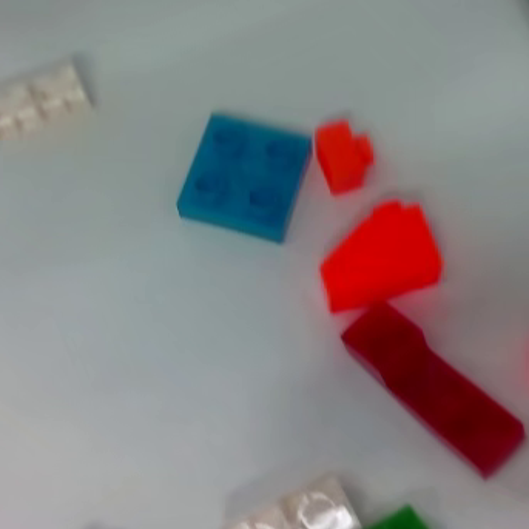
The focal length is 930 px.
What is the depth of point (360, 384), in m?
0.249
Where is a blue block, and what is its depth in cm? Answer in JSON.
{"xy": [247, 168], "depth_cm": 26.9}
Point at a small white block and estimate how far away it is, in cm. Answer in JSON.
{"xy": [320, 511], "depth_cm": 23.5}
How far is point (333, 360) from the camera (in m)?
0.252
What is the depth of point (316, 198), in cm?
27.3
